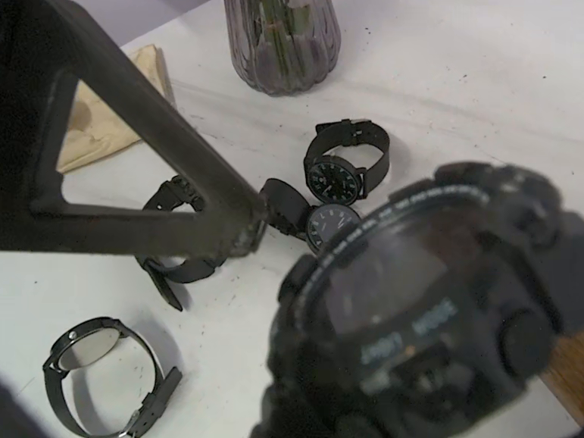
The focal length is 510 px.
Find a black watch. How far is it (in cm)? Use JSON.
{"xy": [338, 183], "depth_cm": 36.2}
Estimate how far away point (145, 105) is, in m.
0.124
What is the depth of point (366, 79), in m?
0.462
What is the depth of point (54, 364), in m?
0.302
